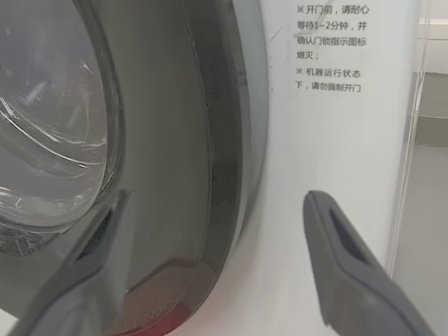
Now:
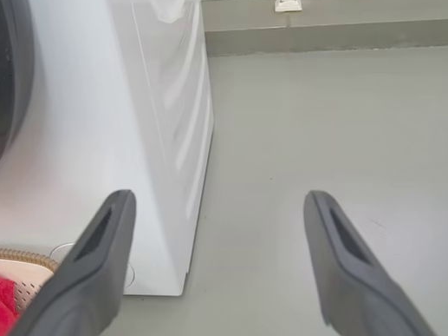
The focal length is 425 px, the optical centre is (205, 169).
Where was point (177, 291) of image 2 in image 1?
out of view
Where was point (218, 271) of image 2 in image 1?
out of view
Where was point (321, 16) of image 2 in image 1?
out of view
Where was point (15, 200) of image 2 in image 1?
out of view
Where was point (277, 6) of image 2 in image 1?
out of view
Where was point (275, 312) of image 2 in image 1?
out of view
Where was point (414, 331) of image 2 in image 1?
on the gripper
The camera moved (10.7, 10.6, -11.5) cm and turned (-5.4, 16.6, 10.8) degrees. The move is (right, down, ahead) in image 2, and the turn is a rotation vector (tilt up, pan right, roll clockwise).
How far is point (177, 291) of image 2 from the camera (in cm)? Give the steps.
Match in image 1: out of view, so can't triangulate
Depth ~ 59.6 cm
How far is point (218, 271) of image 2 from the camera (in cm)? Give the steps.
Match in image 1: out of view, so can't triangulate
Depth ~ 66.1 cm
